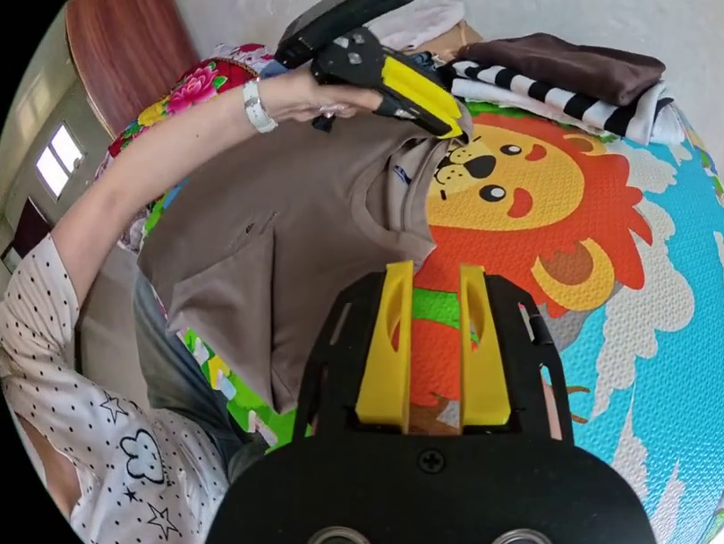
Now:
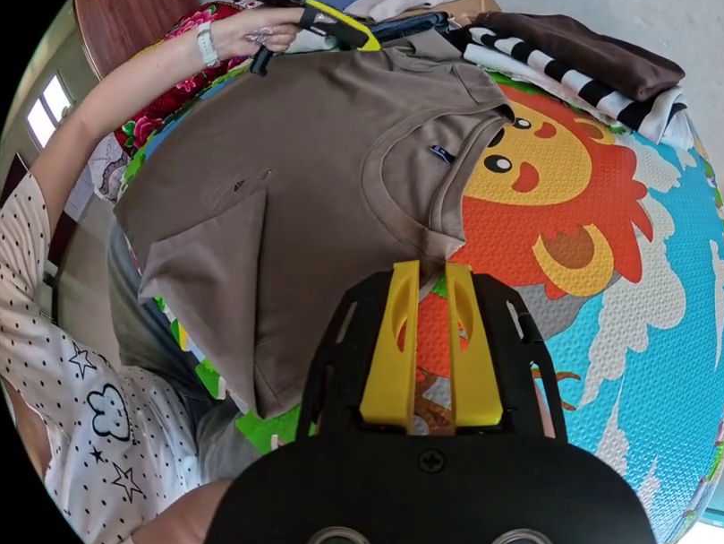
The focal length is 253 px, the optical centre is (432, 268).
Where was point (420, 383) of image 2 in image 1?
[433, 406]
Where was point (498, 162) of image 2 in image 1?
[493, 191]
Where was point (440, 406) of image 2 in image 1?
[453, 427]
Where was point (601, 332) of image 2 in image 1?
[607, 343]
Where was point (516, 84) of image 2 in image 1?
[504, 111]
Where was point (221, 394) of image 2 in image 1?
[250, 427]
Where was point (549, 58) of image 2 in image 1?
[531, 80]
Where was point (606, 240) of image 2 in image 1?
[604, 252]
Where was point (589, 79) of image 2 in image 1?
[571, 94]
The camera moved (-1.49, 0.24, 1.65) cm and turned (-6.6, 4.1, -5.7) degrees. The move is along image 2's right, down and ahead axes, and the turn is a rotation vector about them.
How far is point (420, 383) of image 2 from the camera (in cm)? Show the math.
Match in image 1: (433, 406)
Lens distortion: too large to triangulate
Estimated depth ≈ 19.3 cm
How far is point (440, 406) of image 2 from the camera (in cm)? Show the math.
Match in image 1: (453, 427)
Lens distortion: too large to triangulate
Estimated depth ≈ 18.5 cm
